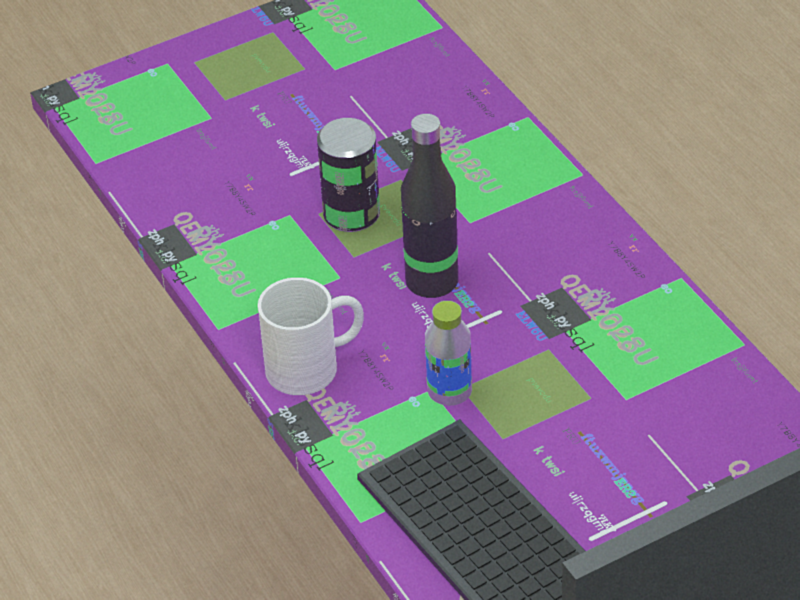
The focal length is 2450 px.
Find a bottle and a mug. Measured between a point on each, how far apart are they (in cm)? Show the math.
Bottle: at (429, 215), depth ≈ 264.2 cm
Mug: at (302, 334), depth ≈ 257.0 cm
Difference across the image ≈ 18.5 cm
Depth difference = 264.2 - 257.0 = 7.2 cm
Distance = sqrt(difference across the image^2 + depth difference^2) = sqrt(18.5^2 + 7.2^2) = 19.9 cm
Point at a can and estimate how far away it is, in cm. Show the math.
Pixel: (348, 174)
Opposite edges: (344, 118), (352, 231)
Size in pixels = sqrt((352 - 344)^2 + (231 - 118)^2) = 113 px
Actual size ≈ 13.3 cm
Depth = focal length * actual size / size in pixels = 2450 * 13.3 / 113 = 288.4 cm
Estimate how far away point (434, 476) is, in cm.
252.3
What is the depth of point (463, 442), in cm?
255.5
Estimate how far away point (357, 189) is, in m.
2.762
